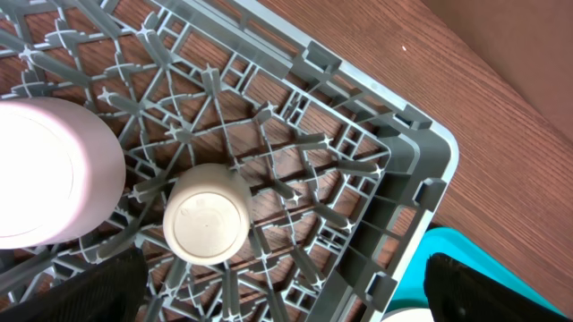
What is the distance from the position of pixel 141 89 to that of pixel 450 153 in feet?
0.96

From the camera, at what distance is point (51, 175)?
7.47 inches

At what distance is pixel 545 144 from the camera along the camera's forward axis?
40.4 cm

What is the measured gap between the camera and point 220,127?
0.29m

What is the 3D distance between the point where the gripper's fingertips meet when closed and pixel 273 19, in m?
0.18

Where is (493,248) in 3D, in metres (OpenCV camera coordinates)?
(0.278, 0.117, 0.389)

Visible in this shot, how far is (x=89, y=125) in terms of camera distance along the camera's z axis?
218 mm

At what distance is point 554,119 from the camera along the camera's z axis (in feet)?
1.30

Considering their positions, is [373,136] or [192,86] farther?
[373,136]

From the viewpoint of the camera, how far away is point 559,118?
0.39m

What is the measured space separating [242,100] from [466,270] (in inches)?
10.33

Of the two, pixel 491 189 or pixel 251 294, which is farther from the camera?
pixel 491 189

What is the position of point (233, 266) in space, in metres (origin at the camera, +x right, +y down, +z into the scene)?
(-0.056, 0.109, 0.300)

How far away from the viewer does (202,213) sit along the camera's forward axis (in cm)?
18.9

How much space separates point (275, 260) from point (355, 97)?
0.612 feet

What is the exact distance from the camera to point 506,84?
38.5 centimetres

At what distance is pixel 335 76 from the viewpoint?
25.0 cm

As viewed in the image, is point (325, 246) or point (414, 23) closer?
point (325, 246)

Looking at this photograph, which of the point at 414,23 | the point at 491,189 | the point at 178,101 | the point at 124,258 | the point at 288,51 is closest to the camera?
the point at 124,258

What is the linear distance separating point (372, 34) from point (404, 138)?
0.456 feet

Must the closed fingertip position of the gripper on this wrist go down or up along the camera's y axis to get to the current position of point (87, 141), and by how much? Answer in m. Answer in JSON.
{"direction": "up", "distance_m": 0.048}

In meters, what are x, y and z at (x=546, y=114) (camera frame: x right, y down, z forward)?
(0.356, -0.066, 0.396)

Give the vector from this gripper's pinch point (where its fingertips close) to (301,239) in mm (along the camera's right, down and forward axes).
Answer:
(16, 51, 223)

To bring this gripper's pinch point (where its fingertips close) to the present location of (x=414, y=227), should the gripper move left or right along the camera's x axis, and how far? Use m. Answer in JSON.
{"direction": "right", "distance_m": 0.109}

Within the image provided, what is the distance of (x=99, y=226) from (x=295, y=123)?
0.22 meters

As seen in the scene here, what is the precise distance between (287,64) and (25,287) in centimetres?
31.2

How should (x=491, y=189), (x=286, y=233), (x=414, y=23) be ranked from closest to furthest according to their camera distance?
(x=286, y=233) < (x=414, y=23) < (x=491, y=189)
